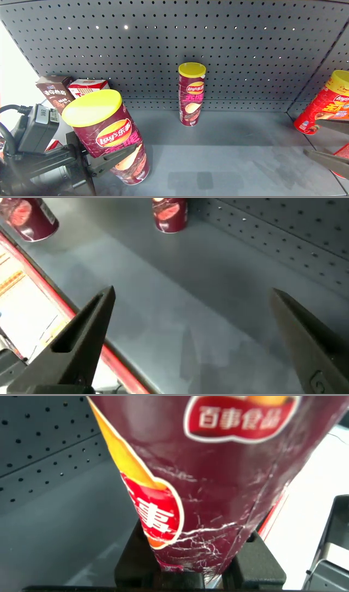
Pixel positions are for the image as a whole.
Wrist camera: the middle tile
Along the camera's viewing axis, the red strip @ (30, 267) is 375 mm out.
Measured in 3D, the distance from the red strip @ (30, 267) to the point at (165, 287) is 260 mm.
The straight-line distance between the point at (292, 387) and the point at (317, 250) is 212 mm.
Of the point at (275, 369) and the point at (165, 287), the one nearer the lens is the point at (275, 369).
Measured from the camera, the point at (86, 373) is 83 mm away.
